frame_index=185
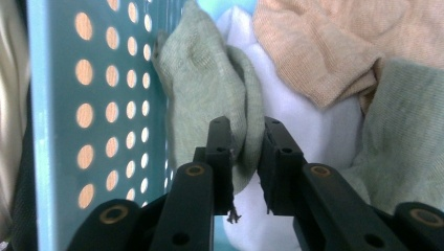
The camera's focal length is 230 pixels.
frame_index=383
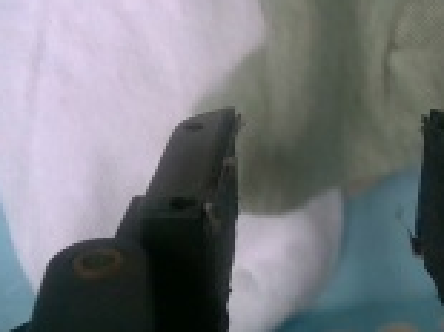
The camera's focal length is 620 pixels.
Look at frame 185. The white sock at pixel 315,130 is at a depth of 12.0 centimeters.
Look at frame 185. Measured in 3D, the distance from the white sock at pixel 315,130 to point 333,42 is 4.5 centimeters.
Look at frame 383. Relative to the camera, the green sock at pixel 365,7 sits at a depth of 12.5 centimeters.
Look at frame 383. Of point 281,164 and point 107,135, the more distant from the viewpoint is point 107,135.
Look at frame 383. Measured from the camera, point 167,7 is 14.3 centimeters away.
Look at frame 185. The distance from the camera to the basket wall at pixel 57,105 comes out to 6.8 centimeters.
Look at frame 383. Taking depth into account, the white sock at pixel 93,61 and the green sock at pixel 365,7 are 6.2 centimeters apart.
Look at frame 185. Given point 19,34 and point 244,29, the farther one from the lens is point 19,34.
